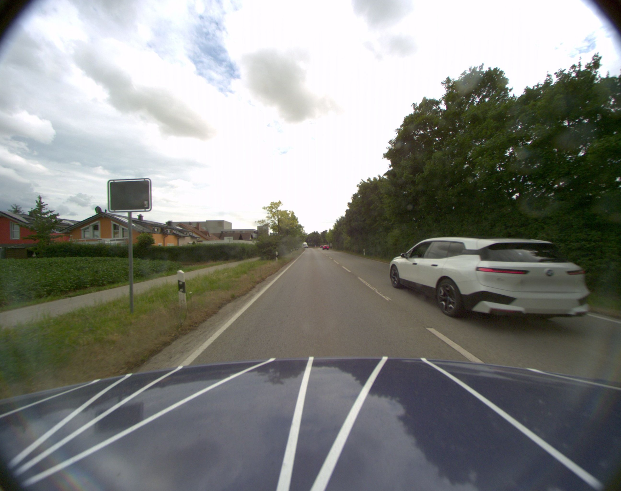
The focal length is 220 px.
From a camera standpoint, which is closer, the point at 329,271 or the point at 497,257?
the point at 497,257

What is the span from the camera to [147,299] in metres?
7.13

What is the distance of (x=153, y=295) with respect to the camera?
7.77 meters

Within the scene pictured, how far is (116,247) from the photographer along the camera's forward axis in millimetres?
24416

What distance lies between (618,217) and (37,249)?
41784 mm

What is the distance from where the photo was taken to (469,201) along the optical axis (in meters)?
9.53

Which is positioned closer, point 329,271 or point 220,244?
point 329,271

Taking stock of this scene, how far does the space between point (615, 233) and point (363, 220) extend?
65.5 feet

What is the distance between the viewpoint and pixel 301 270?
14.4m

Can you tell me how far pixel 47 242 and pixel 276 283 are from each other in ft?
105

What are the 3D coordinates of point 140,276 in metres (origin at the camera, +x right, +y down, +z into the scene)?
(-9.63, 1.62, 12.23)

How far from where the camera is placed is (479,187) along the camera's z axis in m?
8.78

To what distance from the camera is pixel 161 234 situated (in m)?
35.0

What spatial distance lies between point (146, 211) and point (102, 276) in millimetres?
9127

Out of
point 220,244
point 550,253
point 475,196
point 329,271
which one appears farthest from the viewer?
point 220,244

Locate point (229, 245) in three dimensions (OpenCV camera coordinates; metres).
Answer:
(-9.58, -0.31, 25.37)

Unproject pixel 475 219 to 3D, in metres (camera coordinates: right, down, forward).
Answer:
(7.38, -1.27, 9.80)

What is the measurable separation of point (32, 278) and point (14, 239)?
105 feet

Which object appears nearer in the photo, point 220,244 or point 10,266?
point 10,266

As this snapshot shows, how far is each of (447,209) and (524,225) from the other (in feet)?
12.9

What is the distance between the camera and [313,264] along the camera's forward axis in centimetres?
1821

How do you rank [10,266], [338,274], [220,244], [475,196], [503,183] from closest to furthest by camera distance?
[503,183]
[475,196]
[338,274]
[10,266]
[220,244]

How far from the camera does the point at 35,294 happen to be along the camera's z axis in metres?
8.22
